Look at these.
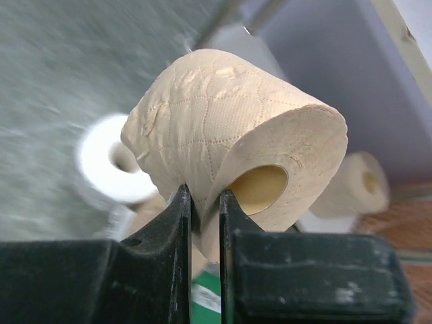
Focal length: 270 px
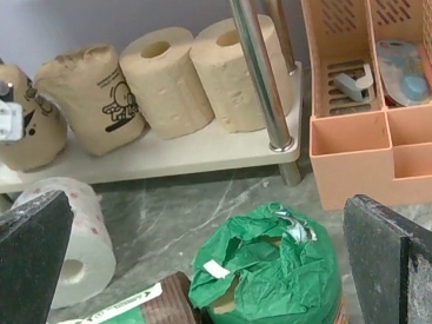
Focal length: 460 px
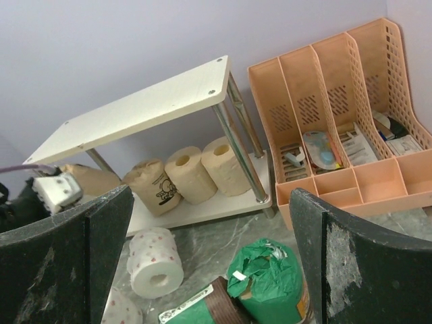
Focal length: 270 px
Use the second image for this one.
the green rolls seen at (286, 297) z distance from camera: 33.6 cm
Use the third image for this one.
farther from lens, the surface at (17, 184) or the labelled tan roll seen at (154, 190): the surface at (17, 184)
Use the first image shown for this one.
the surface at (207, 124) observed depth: 12.8 cm
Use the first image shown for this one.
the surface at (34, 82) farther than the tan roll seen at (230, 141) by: 26.9 cm
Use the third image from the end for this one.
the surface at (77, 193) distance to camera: 38.1 cm
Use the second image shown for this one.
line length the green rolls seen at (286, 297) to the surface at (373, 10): 51.4 cm
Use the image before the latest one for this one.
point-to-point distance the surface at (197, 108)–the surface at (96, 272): 23.8 cm
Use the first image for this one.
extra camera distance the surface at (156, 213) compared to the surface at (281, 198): 14.5 cm
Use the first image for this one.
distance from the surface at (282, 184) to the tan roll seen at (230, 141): 5.9 cm
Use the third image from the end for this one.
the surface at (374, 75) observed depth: 55.9 cm
